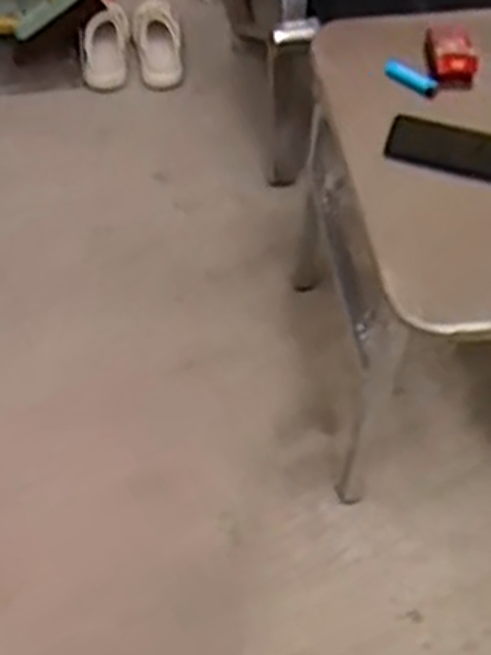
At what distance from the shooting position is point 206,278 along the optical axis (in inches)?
69.19

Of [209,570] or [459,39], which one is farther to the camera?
[209,570]

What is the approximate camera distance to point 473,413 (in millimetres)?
1617

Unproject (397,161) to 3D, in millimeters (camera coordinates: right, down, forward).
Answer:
(195, -216, 1233)

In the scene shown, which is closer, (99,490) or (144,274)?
(99,490)

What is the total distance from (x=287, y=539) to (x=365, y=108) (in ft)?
2.111

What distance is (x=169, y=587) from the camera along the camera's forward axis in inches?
57.81

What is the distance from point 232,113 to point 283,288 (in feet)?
1.396

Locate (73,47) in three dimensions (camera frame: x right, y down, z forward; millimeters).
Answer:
(-364, -595, 1952)

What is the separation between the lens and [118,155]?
1.936 metres

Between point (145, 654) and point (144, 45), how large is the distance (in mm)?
1158

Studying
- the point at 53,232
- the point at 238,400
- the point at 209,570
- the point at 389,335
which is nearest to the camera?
the point at 389,335

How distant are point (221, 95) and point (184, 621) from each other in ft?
3.431

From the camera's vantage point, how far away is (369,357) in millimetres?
1298

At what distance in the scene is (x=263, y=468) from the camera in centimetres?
157.9

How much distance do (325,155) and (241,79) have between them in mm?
593

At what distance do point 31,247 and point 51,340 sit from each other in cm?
21.6

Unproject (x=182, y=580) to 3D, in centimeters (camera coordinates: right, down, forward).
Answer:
(-9.6, 36.9, 147.1)

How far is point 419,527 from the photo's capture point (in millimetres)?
1497

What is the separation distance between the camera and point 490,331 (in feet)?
3.532

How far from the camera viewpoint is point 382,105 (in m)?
1.310

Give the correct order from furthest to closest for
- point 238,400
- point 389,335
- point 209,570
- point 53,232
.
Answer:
point 53,232
point 238,400
point 209,570
point 389,335
